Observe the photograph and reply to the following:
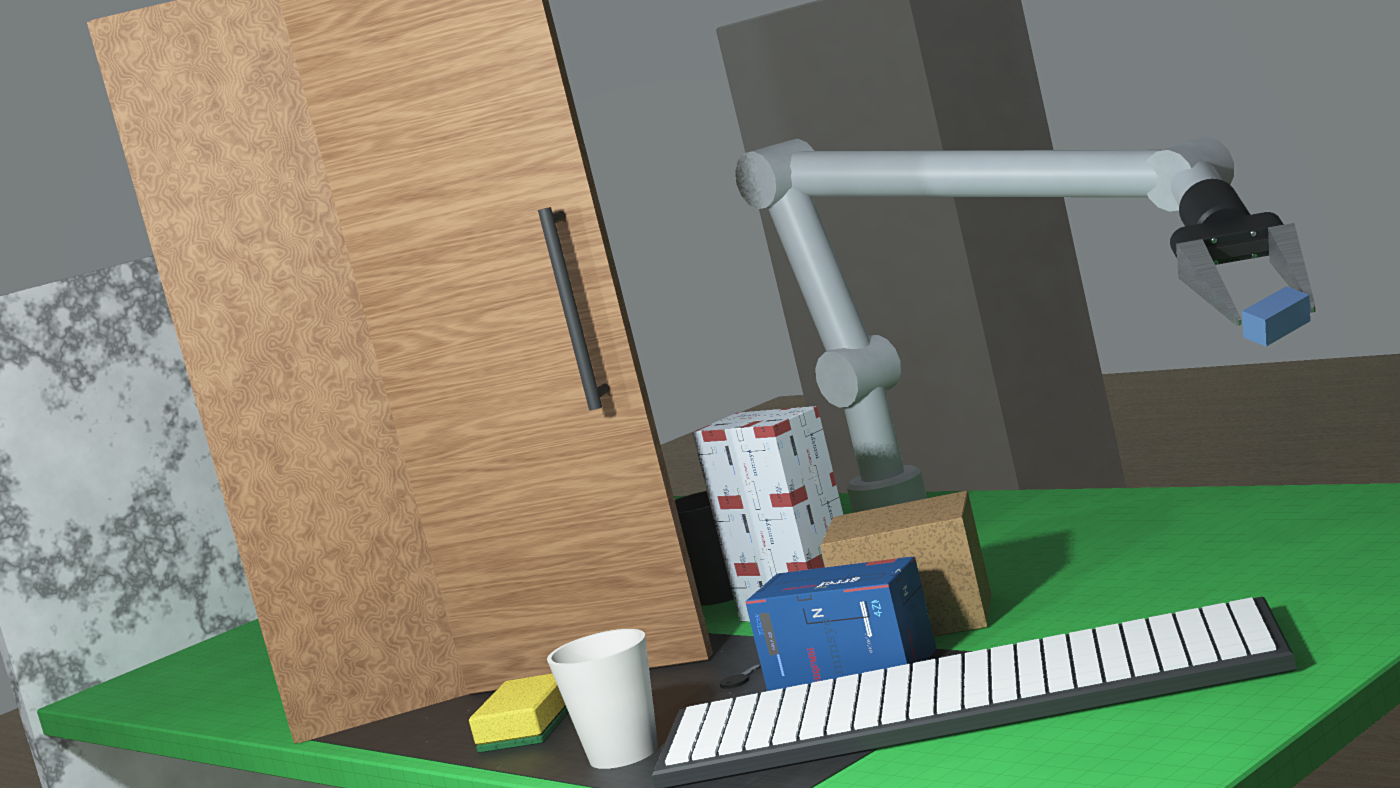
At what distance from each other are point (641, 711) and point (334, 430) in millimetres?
410

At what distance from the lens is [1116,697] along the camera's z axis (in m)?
1.333

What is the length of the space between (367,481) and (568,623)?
0.683 feet

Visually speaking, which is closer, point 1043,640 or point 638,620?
point 1043,640

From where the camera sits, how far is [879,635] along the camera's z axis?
1488mm

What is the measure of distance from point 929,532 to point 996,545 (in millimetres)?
259

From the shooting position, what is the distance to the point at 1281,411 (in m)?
5.724

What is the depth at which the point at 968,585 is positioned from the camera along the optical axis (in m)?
1.566

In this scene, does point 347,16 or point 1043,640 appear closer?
point 1043,640

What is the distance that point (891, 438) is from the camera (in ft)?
6.619

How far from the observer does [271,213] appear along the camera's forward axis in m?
1.670

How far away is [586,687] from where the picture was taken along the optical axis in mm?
1441

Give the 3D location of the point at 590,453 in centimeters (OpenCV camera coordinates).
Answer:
(-8.9, 4.9, 165.1)

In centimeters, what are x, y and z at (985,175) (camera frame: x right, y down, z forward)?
(27.3, -20.9, 193.4)

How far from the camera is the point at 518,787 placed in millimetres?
1476

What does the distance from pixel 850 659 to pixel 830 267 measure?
598 millimetres

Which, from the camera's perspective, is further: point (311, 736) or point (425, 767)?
point (311, 736)
